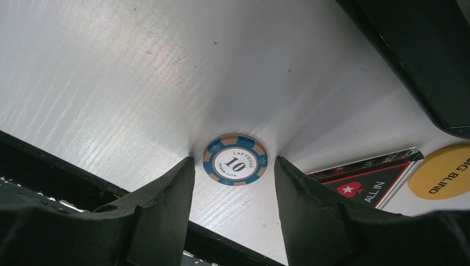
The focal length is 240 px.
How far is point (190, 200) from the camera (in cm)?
13.3
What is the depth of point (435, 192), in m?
0.161
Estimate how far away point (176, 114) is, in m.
0.131
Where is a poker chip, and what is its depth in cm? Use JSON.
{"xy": [235, 158], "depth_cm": 14.6}
